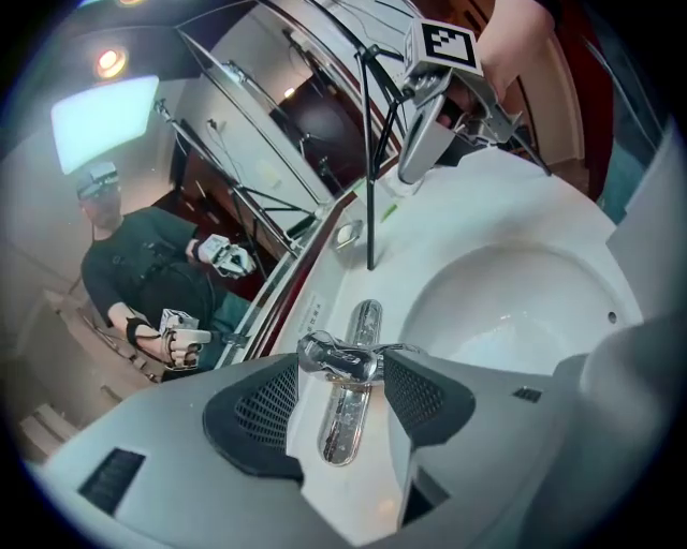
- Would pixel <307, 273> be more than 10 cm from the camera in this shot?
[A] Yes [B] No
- A
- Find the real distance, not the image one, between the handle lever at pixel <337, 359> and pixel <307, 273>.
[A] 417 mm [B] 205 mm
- B
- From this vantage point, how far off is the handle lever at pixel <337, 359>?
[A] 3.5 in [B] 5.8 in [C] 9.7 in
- B
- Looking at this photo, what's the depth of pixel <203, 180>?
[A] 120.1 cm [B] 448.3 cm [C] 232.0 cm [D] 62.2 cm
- A
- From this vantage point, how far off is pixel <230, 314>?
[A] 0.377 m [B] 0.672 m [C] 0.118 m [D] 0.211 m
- B
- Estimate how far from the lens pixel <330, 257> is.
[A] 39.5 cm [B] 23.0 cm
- A
